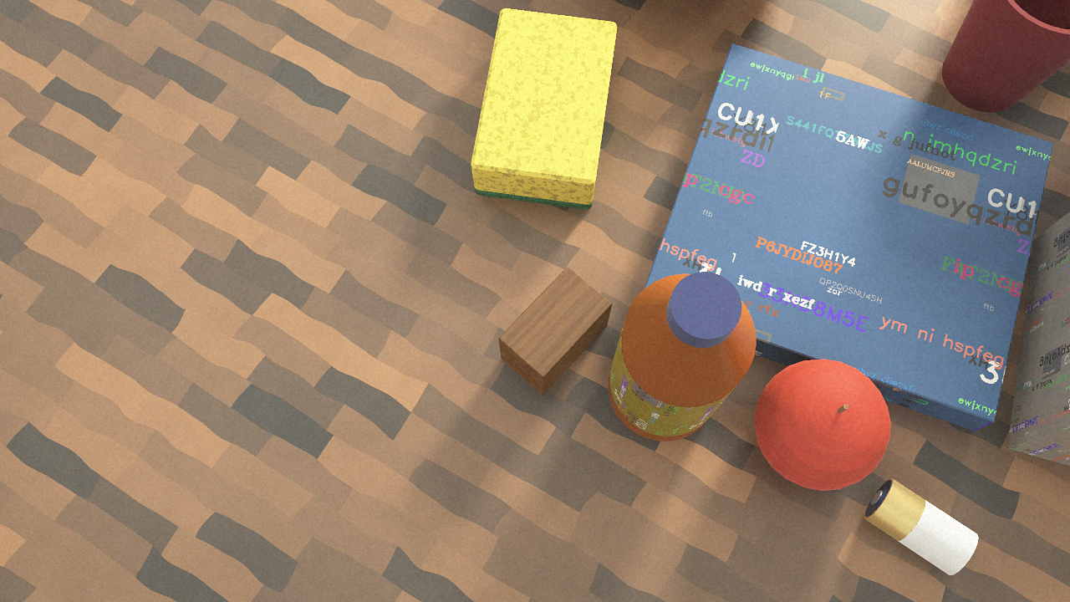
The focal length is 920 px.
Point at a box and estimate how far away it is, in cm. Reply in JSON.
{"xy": [863, 230], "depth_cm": 52.6}
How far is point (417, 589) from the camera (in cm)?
48.6
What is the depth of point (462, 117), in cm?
58.0
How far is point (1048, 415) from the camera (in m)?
0.473
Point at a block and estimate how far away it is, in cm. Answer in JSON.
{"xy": [554, 330], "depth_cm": 49.0}
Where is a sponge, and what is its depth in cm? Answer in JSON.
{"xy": [544, 109], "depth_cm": 53.9}
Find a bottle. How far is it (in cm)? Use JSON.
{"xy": [680, 354], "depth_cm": 40.3}
